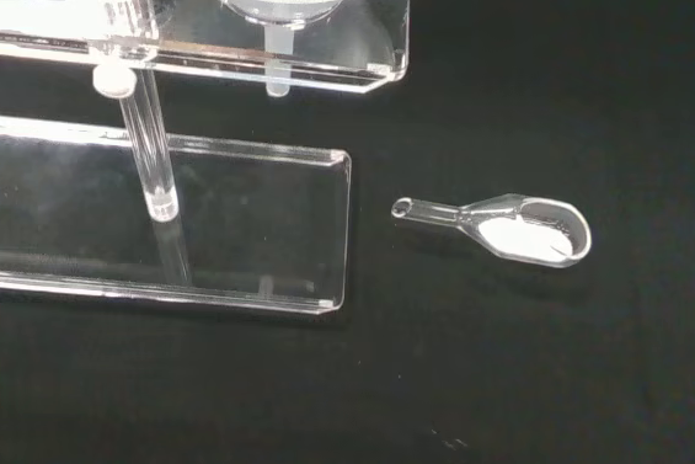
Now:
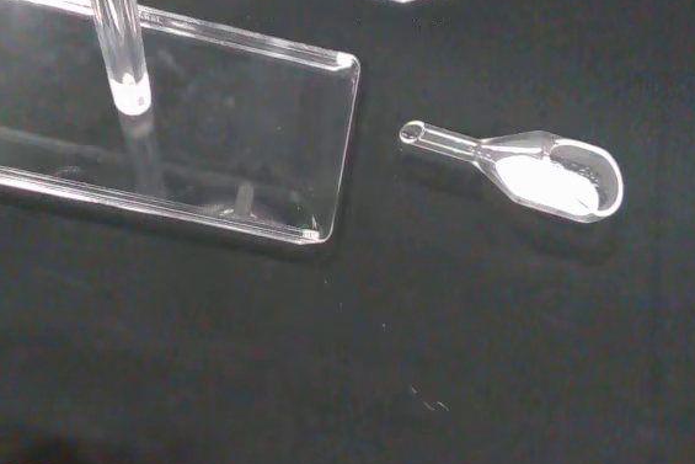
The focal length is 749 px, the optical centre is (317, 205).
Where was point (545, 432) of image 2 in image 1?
[556, 455]
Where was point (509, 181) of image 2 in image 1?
[491, 239]
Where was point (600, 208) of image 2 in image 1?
[574, 253]
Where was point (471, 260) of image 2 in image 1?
[468, 310]
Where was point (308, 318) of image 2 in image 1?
[332, 376]
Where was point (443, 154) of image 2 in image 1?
[431, 223]
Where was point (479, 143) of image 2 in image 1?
[459, 210]
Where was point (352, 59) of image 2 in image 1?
[343, 154]
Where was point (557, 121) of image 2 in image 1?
[526, 184]
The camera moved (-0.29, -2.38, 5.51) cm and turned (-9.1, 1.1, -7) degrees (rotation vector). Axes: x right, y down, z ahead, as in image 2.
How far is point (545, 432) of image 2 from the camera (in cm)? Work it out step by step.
In image 1: (556, 455)
Lens distortion: small
Corrected for the turn = (556, 455) rotated by (9.1, -1.1, 7) degrees = (507, 352)
Parallax in y = 352 - 432 = -80 px
Pixels from centre = 352 - 205 = 147 px
Depth = (focal length * move down - pixels from centre * move ahead) / parallax = (749 * (-2.38) - 147 * 5.51) / (-80) = (-1782.62 - 809.97) / (-80) = -2592.59 / (-80) = 32.4 cm
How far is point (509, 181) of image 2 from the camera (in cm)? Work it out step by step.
In image 1: (491, 239)
Lens distortion: small
Corrected for the turn = (491, 239) rotated by (9.1, -1.1, 7) degrees = (478, 140)
Parallax in y = 140 - 181 = -41 px
Pixels from centre = 140 - 205 = -65 px
Depth = (focal length * move down - pixels from centre * move ahead) / parallax = (749 * (-2.38) - (-65) * 5.51) / (-41) = (-1782.62 - (-358.15)) / (-41) = -1424.47 / (-41) = 34.7 cm
